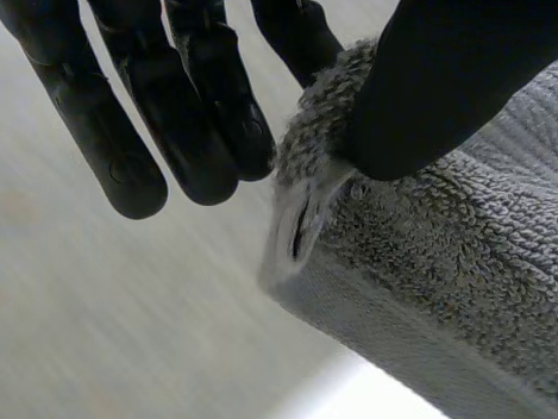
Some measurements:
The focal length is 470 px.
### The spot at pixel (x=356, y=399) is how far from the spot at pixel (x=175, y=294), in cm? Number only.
26.3

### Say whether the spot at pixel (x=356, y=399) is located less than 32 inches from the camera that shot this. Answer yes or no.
Yes

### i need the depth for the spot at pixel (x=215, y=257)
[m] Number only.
0.571

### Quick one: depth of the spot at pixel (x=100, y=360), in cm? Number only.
52.3

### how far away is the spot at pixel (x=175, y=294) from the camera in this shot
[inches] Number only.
21.8

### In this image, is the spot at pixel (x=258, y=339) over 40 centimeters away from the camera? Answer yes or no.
Yes

